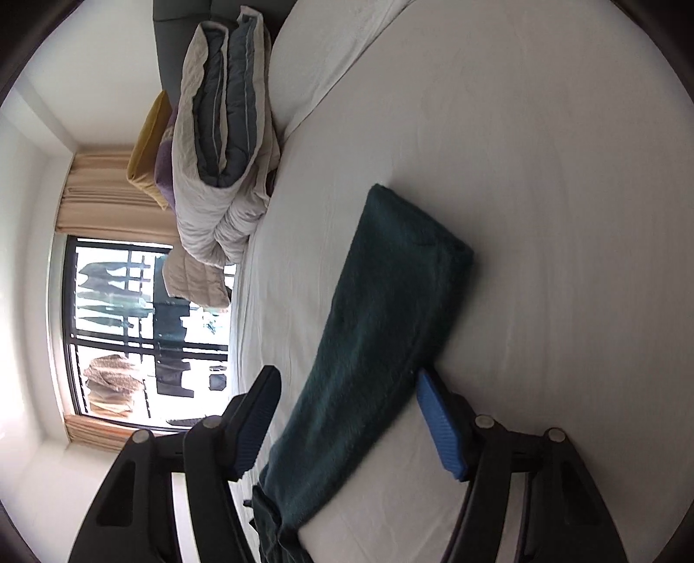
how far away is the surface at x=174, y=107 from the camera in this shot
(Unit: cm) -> Looking through the camera, the surface at x=174, y=107 is about 77.6 cm away.
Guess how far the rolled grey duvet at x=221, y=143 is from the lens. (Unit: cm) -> Along the camera's viewing axis, the rolled grey duvet at x=221, y=143 is 59.0 cm out.
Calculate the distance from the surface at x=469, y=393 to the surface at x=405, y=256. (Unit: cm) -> The distance of the surface at x=469, y=393 from the surface at x=405, y=256 is about 7.7 cm.
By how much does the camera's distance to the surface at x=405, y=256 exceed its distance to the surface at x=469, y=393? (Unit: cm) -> From the camera, the surface at x=405, y=256 is more distant than the surface at x=469, y=393 by 3.7 cm.
